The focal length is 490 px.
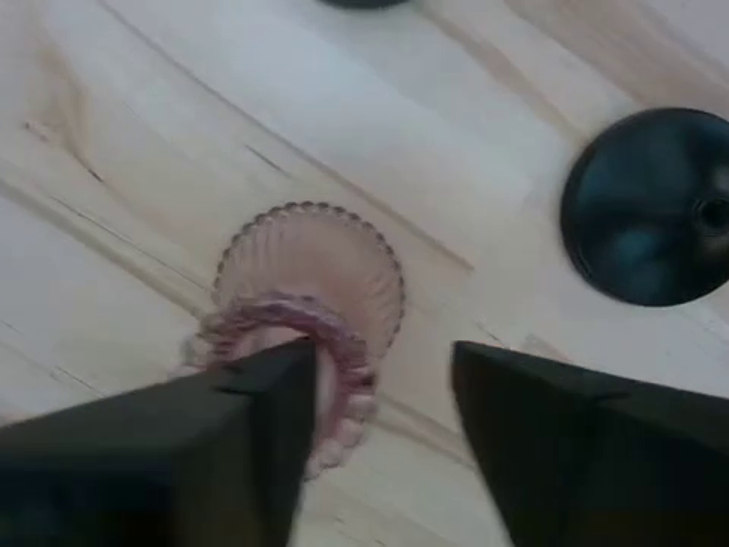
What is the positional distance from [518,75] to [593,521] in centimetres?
14.5

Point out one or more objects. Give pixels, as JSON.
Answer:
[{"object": "pink holder", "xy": [307, 298]}]

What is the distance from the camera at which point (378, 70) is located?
6.58 inches

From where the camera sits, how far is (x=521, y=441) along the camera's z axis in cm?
8.2

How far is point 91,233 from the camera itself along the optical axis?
0.564 ft

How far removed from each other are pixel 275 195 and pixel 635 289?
0.128 meters

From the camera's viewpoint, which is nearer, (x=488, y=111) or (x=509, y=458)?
(x=509, y=458)

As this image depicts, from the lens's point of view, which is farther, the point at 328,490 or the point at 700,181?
the point at 328,490

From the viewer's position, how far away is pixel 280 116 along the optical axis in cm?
16.8

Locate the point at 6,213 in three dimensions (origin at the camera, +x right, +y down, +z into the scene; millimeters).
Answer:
(-129, -22, 170)

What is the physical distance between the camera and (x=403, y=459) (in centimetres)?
18.9

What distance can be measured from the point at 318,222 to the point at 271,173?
0.94 inches

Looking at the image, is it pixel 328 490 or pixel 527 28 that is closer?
pixel 527 28

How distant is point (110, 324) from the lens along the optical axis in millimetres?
177

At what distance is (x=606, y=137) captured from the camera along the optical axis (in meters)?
0.168

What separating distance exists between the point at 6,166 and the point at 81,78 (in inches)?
1.64

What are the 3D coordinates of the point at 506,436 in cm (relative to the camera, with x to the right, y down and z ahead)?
(2.5, 2.9, 8.7)

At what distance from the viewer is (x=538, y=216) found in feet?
0.579
